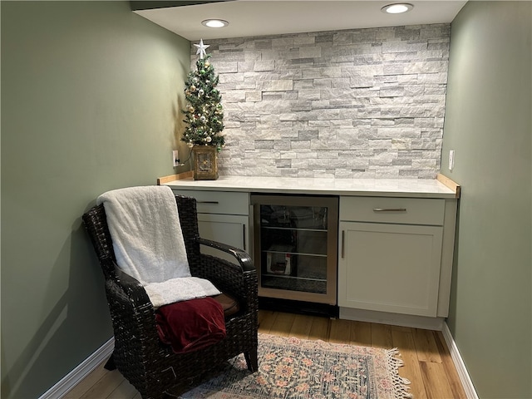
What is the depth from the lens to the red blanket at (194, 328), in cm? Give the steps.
Edge pixels: (157, 332), (225, 320)
True size across the line of sight: about 29.6 cm
Size in the image = sqrt((225 - 157)^2 + (332 - 320)^2) = 69 px
Focal length: about 370 px
Depth = focal length * true size / size in the image = 370 * 29.6 / 69 = 158.7 cm
